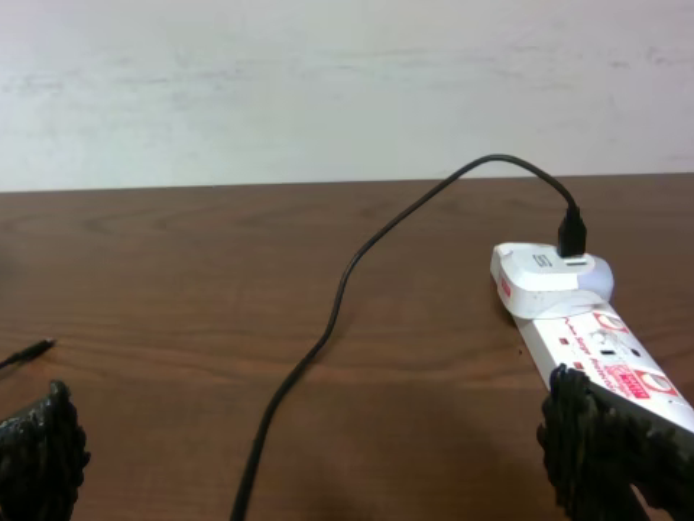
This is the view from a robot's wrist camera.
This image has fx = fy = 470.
<question>Quick check: how far is the spot at x=171, y=353 from the spot at x=469, y=316?
[a] 0.233 meters
[b] 0.939 meters
[c] 0.468 meters</question>
<answer>a</answer>
<question>the spot at x=99, y=304 vs the spot at x=271, y=460, which is further away
[a] the spot at x=271, y=460
[b] the spot at x=99, y=304</question>
<answer>b</answer>
<question>The spot at x=171, y=353 — depth?
[a] 0.703 meters
[b] 0.346 meters</question>
<answer>b</answer>
<question>I'm wondering how far the spot at x=99, y=304 is from the spot at x=226, y=413.
[a] 0.185 meters
[b] 0.109 meters</question>
<answer>a</answer>
<question>the camera and the spot at x=535, y=42 more than 0.29 meters apart?
[a] Yes
[b] No</question>
<answer>a</answer>
<question>does the spot at x=226, y=413 exceed 0.7 meters in distance from the camera
[a] Yes
[b] No</question>
<answer>b</answer>
